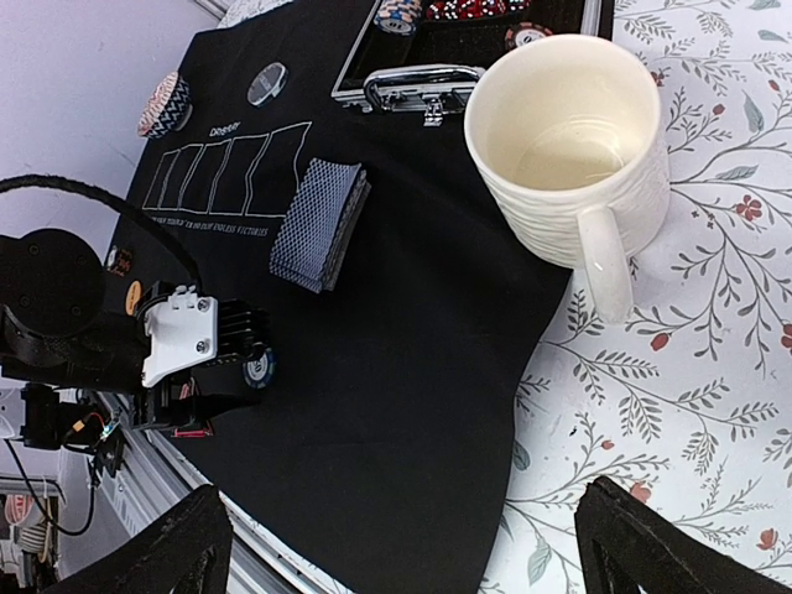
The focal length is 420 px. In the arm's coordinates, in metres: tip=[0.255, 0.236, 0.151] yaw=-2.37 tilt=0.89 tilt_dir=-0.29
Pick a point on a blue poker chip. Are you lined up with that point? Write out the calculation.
Blue poker chip: pixel (256, 383)
Going straight down, the gripper lands at: (540, 457)
Gap right in the image ≈ -0.221 m
Gap up in the image ≈ 0.056 m
Image right, in the arm's axes = (cos(yaw), sin(yaw)) = (cos(-2.37), sin(-2.37)) = (-0.717, -0.697)
Image up, in the arm's axes = (-sin(yaw), cos(yaw)) = (0.697, -0.717)
Move = gap right · image right + gap up · image up = -0.221 · (-0.717, -0.697) + 0.056 · (0.697, -0.717) = (0.197, 0.114) m
Goal = tip + move = (0.255, 0.236) + (0.197, 0.114) = (0.452, 0.350) m
Length of the move = √(0.197² + 0.114²) = 0.228 m
Lined up (within 0.02 m)? 0.228 ≥ 0.02, so no
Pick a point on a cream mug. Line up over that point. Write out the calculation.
Cream mug: pixel (564, 139)
Going straight down, the gripper lands at: (540, 457)
Gap right in the image ≈ 0.043 m
Gap up in the image ≈ 0.176 m
Image right, in the arm's axes = (cos(yaw), sin(yaw)) = (cos(-2.37), sin(-2.37)) = (-0.717, -0.697)
Image up, in the arm's axes = (-sin(yaw), cos(yaw)) = (0.697, -0.717)
Move = gap right · image right + gap up · image up = 0.043 · (-0.717, -0.697) + 0.176 · (0.697, -0.717) = (0.092, -0.156) m
Goal = tip + move = (0.255, 0.236) + (0.092, -0.156) = (0.347, 0.080) m
Length of the move = √(0.092² + (-0.156)²) = 0.181 m
Already lined up (within 0.02 m)? 0.181 ≥ 0.02, so no
